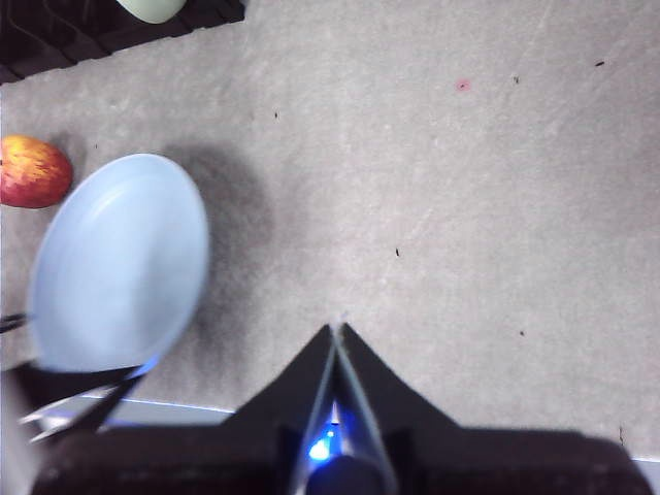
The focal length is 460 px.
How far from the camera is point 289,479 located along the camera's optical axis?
66 millimetres

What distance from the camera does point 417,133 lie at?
1.171ft

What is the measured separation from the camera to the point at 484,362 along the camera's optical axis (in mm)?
324

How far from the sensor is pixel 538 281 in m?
0.315

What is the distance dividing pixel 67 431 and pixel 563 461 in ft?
0.992

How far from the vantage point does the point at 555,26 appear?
325 millimetres

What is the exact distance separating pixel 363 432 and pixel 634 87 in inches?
12.47

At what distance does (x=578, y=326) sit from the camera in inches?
11.95

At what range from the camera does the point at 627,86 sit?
0.304m

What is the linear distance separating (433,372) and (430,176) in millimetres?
145

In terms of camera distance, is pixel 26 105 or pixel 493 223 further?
pixel 26 105

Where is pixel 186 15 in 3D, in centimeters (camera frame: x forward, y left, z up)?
(42.8, 13.9, 21.1)

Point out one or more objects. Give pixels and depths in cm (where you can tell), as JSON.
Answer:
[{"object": "pale green plate", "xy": [153, 9]}, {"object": "apple", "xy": [34, 169], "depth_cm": 45.5}, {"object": "rack", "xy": [62, 31], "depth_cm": 47.3}]

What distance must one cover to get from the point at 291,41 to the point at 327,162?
0.383ft

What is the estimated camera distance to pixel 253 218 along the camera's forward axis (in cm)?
40.8

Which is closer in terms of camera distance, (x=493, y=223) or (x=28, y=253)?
(x=493, y=223)

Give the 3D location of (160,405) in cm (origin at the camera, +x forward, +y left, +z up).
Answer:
(42.8, 16.3, -14.6)

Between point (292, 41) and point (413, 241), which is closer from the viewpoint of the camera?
point (413, 241)
